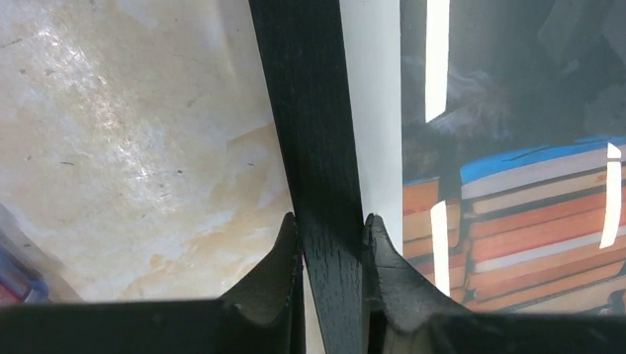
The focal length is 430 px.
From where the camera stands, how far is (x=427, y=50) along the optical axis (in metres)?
0.131

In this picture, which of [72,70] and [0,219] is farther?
[0,219]

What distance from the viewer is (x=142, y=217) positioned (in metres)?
0.152

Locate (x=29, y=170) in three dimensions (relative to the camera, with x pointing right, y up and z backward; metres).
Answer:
(-0.088, 0.002, -0.137)

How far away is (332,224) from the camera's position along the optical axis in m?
0.137

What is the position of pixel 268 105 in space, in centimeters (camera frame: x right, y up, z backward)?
(-1.4, 2.3, -13.5)

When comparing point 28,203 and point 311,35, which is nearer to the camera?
point 311,35

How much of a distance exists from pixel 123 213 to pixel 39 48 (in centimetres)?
5.8

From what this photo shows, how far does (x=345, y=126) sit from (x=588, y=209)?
0.421ft

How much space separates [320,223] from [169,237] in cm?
6.0

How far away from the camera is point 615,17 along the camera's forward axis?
0.435 ft

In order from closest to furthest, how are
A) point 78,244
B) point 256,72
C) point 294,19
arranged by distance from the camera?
point 294,19
point 256,72
point 78,244

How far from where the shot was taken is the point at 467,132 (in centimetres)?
15.0

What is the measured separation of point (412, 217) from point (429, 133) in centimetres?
3.7

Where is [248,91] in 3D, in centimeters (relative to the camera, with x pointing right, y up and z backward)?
(-1.9, 2.6, -13.2)

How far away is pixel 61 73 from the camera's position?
0.401 ft

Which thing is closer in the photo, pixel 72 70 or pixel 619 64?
pixel 72 70

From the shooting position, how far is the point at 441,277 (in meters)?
0.189

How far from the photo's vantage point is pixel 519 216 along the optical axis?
17.5 cm

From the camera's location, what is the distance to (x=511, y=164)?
160 millimetres

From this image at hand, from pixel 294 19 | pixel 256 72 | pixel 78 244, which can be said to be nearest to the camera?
pixel 294 19

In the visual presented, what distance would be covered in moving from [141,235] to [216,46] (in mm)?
75

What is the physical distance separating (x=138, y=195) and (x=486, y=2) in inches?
5.02
